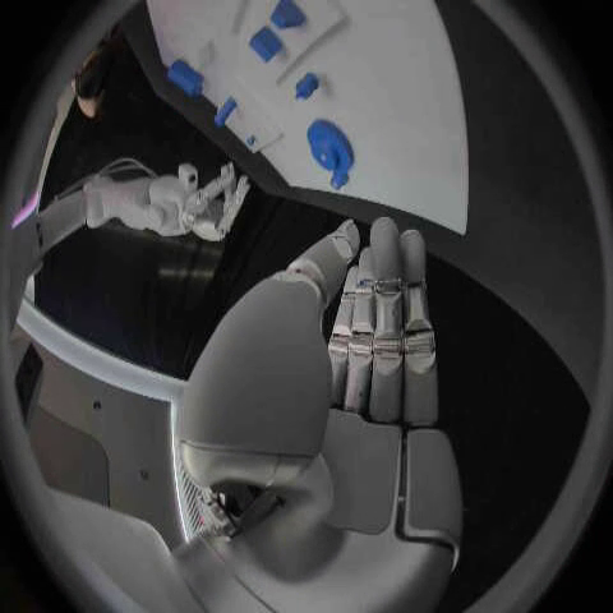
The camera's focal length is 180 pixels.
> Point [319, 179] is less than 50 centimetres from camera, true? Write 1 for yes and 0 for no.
1
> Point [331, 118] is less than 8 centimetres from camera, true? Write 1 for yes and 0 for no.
0
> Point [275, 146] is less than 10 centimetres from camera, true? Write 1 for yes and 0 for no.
0
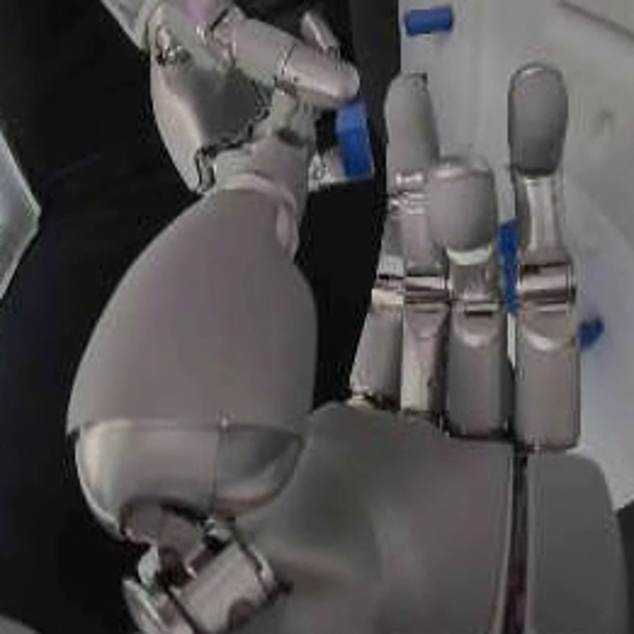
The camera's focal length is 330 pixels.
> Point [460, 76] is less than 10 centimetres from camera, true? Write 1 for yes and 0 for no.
0
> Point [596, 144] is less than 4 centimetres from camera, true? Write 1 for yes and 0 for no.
0
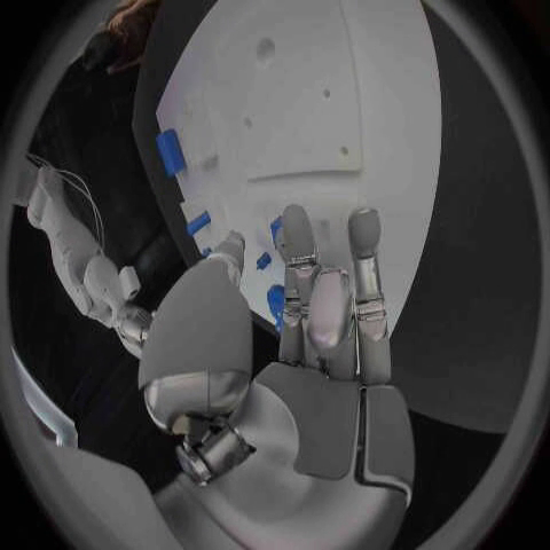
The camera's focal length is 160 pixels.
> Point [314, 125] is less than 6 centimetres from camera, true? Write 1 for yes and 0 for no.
0
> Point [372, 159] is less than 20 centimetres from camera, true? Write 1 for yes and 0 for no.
1
